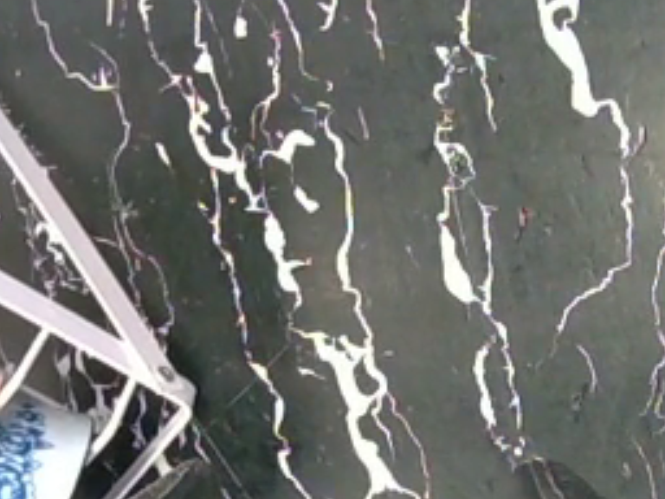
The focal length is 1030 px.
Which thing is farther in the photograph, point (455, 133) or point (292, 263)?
point (292, 263)

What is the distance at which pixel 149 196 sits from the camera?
41.7 cm

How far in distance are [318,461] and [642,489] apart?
0.124m

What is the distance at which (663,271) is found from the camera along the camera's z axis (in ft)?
1.003

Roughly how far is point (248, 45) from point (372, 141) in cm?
6.4

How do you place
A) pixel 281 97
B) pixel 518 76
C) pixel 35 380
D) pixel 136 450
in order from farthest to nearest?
pixel 35 380 → pixel 136 450 → pixel 281 97 → pixel 518 76

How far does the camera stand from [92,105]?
0.431 meters

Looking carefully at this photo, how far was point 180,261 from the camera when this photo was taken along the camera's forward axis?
0.411m

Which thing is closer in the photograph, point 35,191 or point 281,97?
point 281,97

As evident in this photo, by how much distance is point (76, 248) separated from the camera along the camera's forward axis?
437mm

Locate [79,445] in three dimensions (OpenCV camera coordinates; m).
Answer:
(-0.091, 0.071, 0.372)

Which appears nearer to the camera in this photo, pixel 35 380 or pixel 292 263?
pixel 292 263

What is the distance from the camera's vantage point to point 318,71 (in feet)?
1.213

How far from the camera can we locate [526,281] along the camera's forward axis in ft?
1.084

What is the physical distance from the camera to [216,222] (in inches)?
15.72

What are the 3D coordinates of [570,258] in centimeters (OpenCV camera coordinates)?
(7.6, 0.3, 32.2)

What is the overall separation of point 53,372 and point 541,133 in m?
0.246

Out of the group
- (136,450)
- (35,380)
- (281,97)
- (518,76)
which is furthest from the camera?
(35,380)

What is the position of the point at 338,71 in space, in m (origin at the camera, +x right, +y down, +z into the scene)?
(0.003, -0.061, 0.365)

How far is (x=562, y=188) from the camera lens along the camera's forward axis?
322mm

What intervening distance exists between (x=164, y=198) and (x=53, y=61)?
80 millimetres

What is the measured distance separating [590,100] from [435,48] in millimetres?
57

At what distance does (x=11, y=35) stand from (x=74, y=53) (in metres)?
0.037
